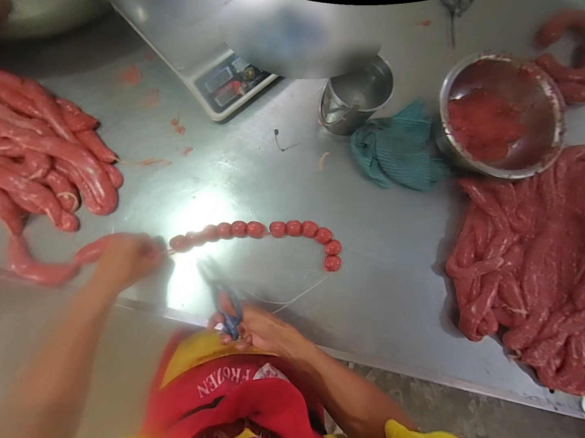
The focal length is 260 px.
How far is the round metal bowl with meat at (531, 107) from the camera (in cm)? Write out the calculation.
Edges: (434, 128), (565, 128)
Real span ≈ 30.1 cm
Span in pixels = 565 − 434 = 131 px
Depth = focal length × real span ÷ span in pixels = 260 × 30.1 ÷ 131 = 59.7 cm
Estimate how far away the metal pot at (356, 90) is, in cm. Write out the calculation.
Edges: (320, 122), (389, 66)
Real span ≈ 19.1 cm
Span in pixels = √((389 − 320)² + (122 − 66)²) = 89 px
Depth = focal length × real span ÷ span in pixels = 260 × 19.1 ÷ 89 = 55.8 cm
